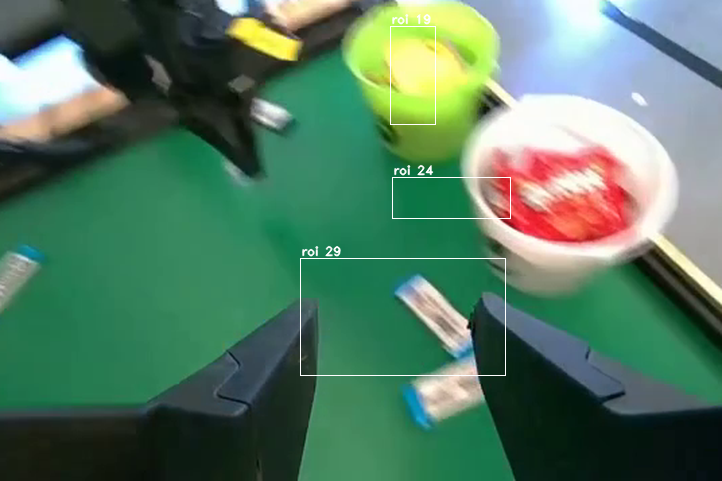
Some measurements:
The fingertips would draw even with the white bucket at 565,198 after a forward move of 226 mm.
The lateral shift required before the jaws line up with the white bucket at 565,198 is 145 mm to the right.
